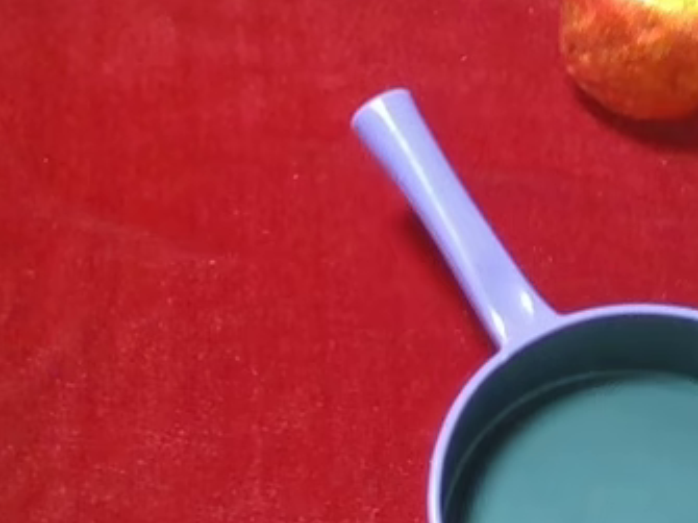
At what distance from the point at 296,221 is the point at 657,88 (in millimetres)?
146

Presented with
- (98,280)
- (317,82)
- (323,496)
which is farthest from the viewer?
(317,82)

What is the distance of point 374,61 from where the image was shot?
20.94 inches

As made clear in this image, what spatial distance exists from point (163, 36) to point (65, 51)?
41 millimetres

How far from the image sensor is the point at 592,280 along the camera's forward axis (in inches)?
18.50

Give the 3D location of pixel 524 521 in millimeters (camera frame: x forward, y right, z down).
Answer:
(412, 57, 85)

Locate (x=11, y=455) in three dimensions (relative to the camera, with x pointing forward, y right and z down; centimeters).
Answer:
(42.7, -11.4, 6.5)

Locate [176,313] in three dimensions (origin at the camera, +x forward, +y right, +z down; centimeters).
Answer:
(46.0, -6.3, 1.9)

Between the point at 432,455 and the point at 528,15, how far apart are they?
215mm

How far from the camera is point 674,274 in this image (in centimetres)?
47.1

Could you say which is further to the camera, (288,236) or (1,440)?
(288,236)

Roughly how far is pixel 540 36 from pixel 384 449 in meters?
0.207

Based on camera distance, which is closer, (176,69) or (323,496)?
(323,496)

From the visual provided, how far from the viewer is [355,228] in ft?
1.583

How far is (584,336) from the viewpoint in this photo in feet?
1.387

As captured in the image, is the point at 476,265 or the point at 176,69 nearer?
the point at 476,265

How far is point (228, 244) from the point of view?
478mm

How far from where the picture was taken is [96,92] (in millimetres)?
521

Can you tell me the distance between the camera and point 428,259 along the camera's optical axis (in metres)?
0.475

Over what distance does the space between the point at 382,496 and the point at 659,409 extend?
0.331 feet

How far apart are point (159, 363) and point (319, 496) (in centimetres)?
7.7

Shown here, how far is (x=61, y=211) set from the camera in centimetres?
48.6

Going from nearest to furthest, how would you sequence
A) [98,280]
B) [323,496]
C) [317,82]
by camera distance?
[323,496] → [98,280] → [317,82]
